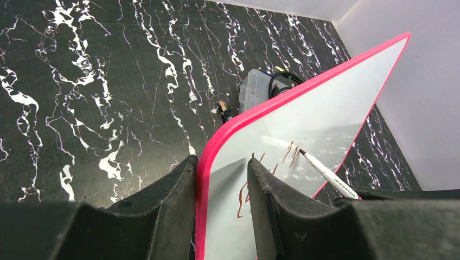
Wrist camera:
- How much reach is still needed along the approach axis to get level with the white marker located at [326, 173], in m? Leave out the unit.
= 0.035
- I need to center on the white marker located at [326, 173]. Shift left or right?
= right
